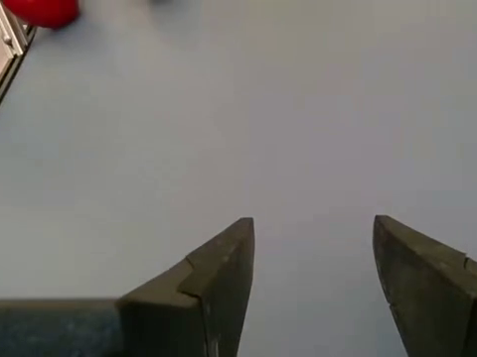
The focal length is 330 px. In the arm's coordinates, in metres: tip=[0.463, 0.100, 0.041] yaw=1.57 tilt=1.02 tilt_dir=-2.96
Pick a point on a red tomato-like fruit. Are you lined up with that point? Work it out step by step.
Red tomato-like fruit: pixel (50, 14)
Spot straight below the gripper: (334, 276)
Gap right in the image ≈ -0.272 m
Gap up in the image ≈ 0.301 m
Image right, in the arm's axes = (cos(yaw), sin(yaw)) = (cos(1.57), sin(1.57)) = (0.001, 1.000)
Image up, in the arm's axes = (-sin(yaw), cos(yaw)) = (-1.000, 0.001)
Move = gap right × image right + gap up × image up = -0.272 × (0.001, 1.000) + 0.301 × (-1.000, 0.001) = (-0.301, -0.272) m
Target = tip + move = (0.463, 0.100) + (-0.301, -0.272) = (0.162, -0.172) m
Length of the move = √((-0.301)² + (-0.272)²) = 0.406 m
Lined up (within 0.02 m)? 0.406 ≥ 0.02, so no
